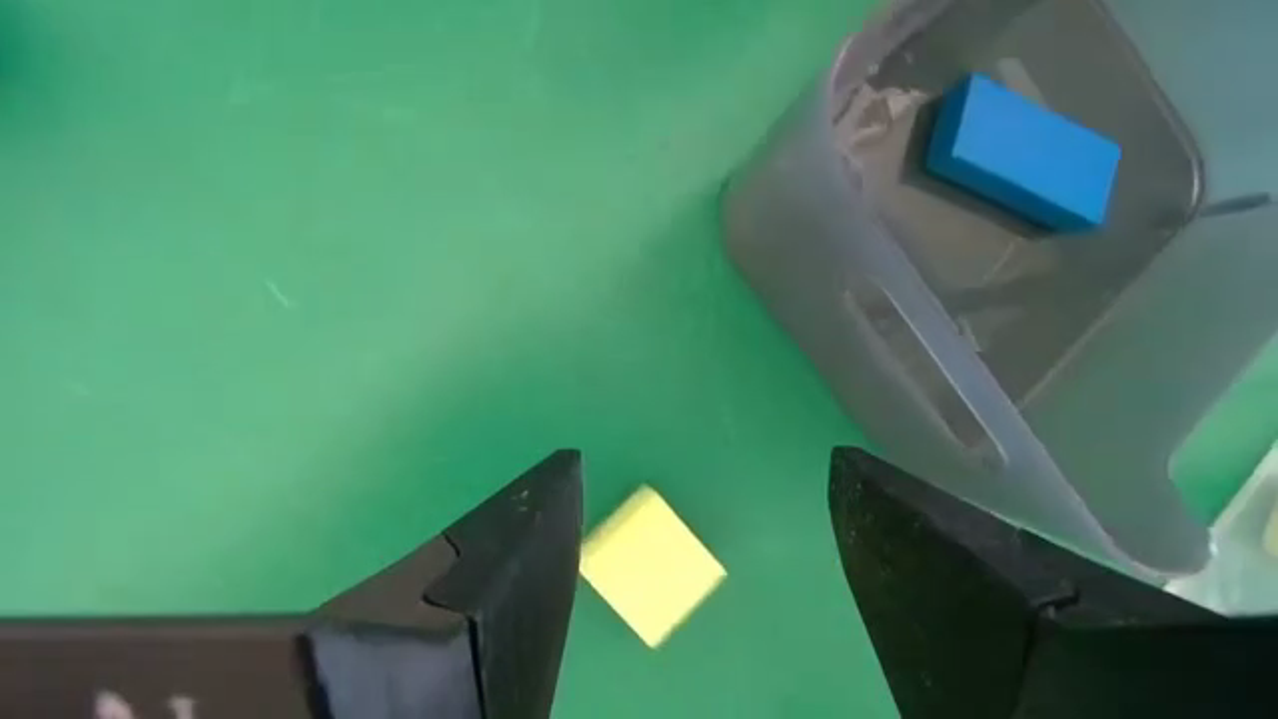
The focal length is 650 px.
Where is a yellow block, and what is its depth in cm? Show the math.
Pixel: (649, 568)
Edge pixels: (606, 520), (692, 611)
Apparent size = √((692 − 606)² + (611 − 520)²) = 125 px
Real size ≈ 3.5 cm
Depth = focal length × real size / apparent size = 650 × 3.5 / 125 = 18.2 cm
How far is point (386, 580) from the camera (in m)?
0.06
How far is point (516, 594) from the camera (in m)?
0.07
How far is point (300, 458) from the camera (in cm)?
16.9
